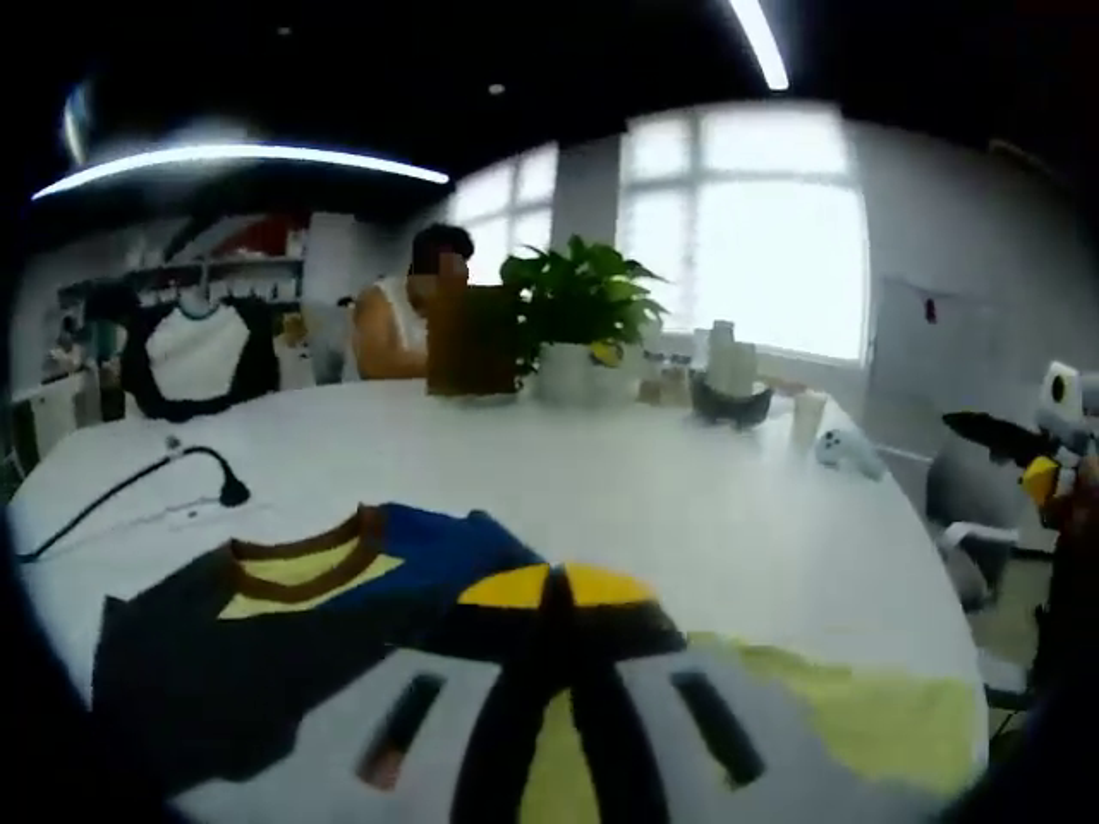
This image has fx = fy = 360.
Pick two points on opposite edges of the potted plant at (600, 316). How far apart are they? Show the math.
Real size: about 30.1 cm
Opposite edges: (520, 333), (658, 305)
Apparent size = sqrt((658 - 520)^2 + (333 - 305)^2) = 141 px
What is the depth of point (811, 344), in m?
1.708
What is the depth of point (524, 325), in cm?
75.1
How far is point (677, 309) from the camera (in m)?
2.237
